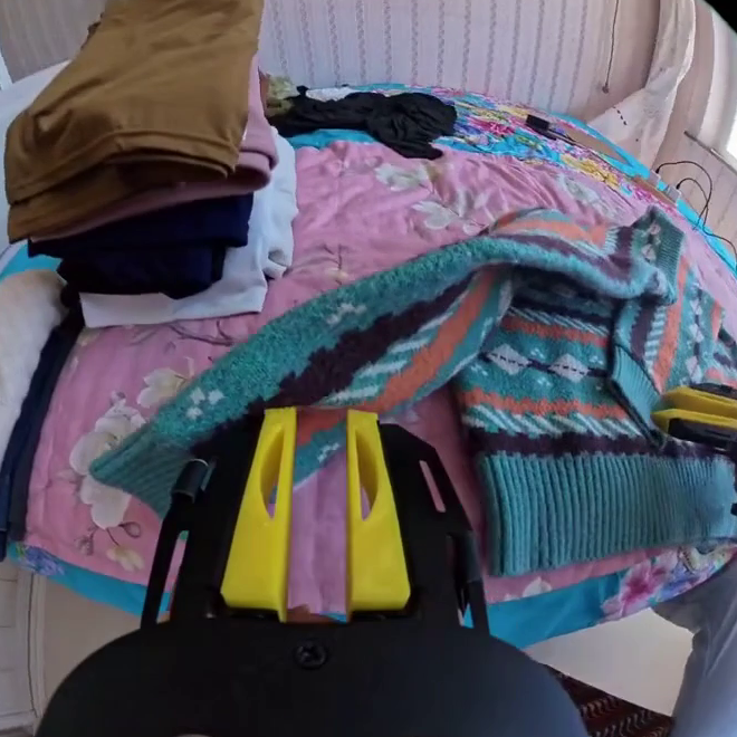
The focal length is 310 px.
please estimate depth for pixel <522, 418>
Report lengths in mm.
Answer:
292 millimetres from the camera.
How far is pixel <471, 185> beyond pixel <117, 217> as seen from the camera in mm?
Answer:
353 millimetres.
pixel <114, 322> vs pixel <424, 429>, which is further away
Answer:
Pixel <114, 322>, I'd say.
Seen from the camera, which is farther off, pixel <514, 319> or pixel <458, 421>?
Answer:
My answer is pixel <514, 319>.
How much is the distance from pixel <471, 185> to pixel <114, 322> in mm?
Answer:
~701 millimetres
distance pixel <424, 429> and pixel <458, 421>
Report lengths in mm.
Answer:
They're about 36 millimetres apart.
